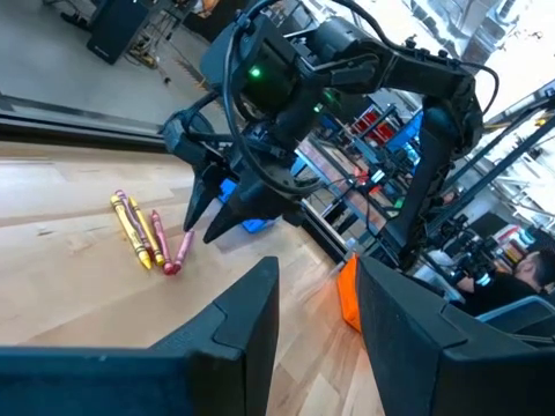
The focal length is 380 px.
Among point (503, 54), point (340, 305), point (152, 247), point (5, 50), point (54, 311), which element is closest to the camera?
point (54, 311)

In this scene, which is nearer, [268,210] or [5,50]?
[268,210]

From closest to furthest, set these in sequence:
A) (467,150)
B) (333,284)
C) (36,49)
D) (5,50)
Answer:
(467,150) → (333,284) → (5,50) → (36,49)

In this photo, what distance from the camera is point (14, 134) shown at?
350mm

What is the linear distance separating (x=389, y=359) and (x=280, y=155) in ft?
1.069

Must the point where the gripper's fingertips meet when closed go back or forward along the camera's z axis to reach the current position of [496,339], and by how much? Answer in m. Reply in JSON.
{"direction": "back", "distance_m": 0.049}

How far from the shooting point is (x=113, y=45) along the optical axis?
10.566 ft

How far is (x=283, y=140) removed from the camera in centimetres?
38.9

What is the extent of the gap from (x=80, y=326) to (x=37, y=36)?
10.220 feet

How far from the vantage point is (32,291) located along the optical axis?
25.5cm

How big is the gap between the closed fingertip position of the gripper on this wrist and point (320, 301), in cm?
48.5

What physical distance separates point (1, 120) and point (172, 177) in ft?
0.716

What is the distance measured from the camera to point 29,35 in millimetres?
2574

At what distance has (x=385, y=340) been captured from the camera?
0.082 meters

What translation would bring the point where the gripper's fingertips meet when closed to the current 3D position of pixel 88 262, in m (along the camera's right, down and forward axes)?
(-0.167, 0.025, 0.199)

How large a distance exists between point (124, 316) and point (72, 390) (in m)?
0.286

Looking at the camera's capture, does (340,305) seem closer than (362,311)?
No

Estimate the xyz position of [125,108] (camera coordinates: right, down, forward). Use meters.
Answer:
(-1.139, -0.750, 2.833)

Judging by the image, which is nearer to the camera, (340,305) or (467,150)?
(467,150)

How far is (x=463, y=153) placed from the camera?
535 millimetres

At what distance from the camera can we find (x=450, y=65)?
0.466 metres

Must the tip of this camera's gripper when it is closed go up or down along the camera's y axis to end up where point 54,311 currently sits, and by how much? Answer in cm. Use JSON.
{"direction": "down", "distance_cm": 5.0}

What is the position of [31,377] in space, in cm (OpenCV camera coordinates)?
(-2.2, 1.5, 3.4)

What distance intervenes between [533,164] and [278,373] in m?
4.932

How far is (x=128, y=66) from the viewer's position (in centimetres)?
355.3

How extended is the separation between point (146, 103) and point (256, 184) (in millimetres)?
3168

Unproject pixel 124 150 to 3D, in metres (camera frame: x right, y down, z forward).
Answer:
(-0.196, -0.073, 0.483)
